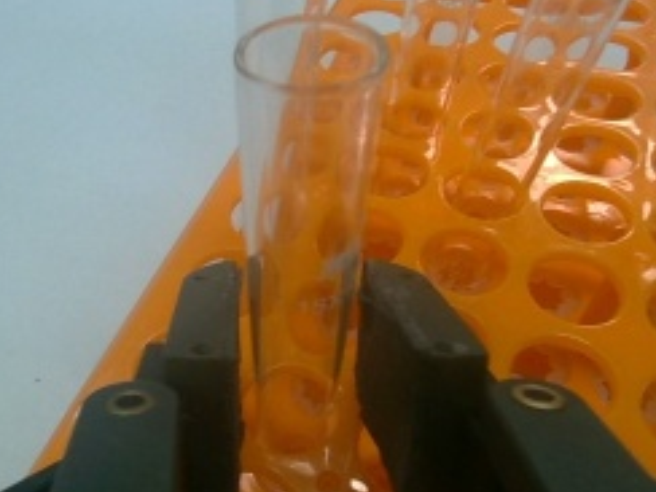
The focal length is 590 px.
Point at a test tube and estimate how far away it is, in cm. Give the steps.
Position in the image: (536, 98)
Edge pixels: (500, 80), (567, 115)
Size in the image = sqrt((567 - 500)**2 + (115 - 80)**2) = 76 px
Physical size ~ 2.0 cm
Distance = focal length * physical size / size in the image = 590 * 2.0 / 76 = 15.5 cm
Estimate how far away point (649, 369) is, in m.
0.105
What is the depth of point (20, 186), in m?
0.224
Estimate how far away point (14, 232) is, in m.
0.210
